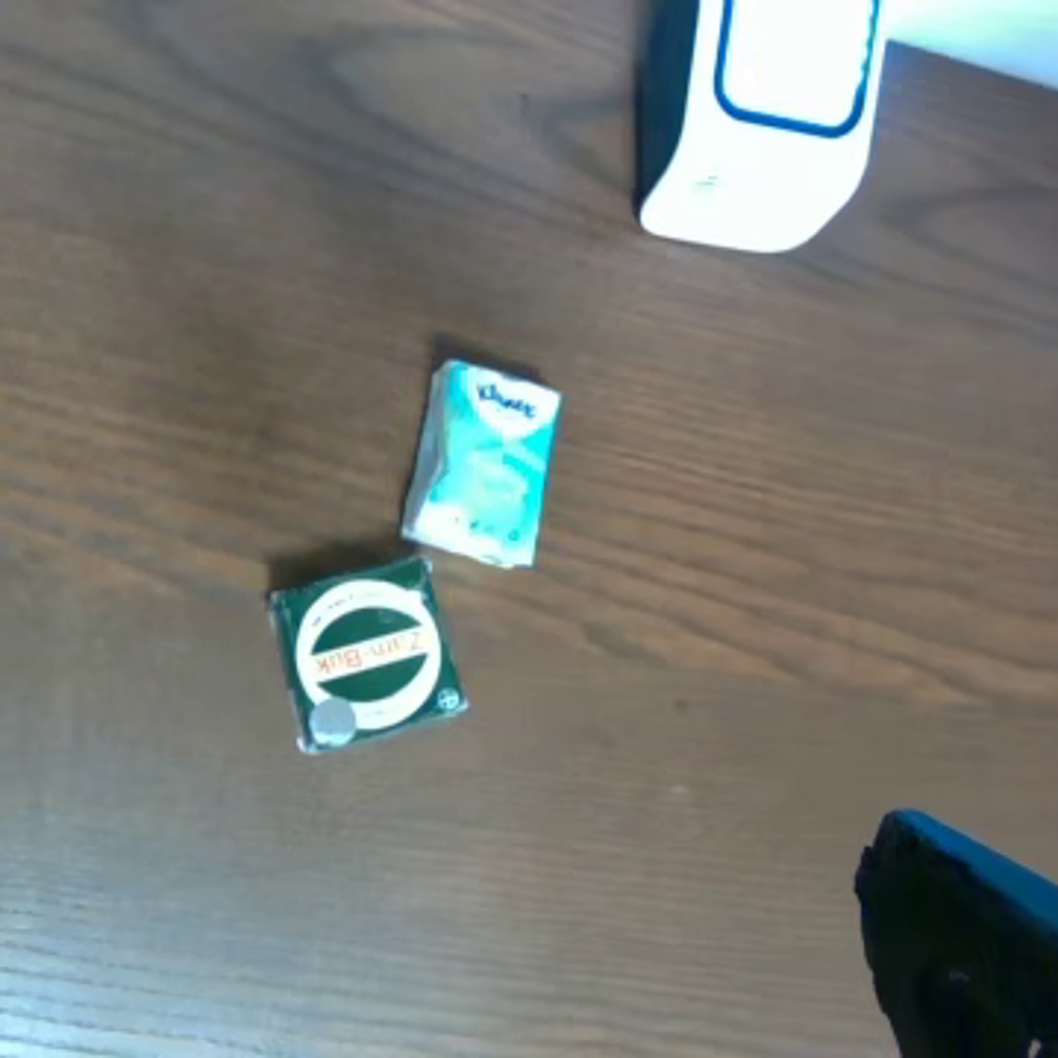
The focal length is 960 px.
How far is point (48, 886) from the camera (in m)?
0.35
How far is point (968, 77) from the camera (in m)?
0.52
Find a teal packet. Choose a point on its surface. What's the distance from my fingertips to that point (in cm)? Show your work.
Where the fingertips would meet: pixel (383, 869), depth: about 9.5 cm
Teal packet: pixel (486, 445), depth: about 38.0 cm
Ahead = object depth - fingertip depth = 38.0 - 9.5 = 28.5 cm
Right of the fingertips: about 3.8 cm
Down from the fingertips: about -6.8 cm
Total distance = sqrt(ahead^2 + right^2 + down^2) = sqrt(28.5^2 + 3.8^2 + (-6.8)^2) = 29.5 cm
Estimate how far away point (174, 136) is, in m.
0.41
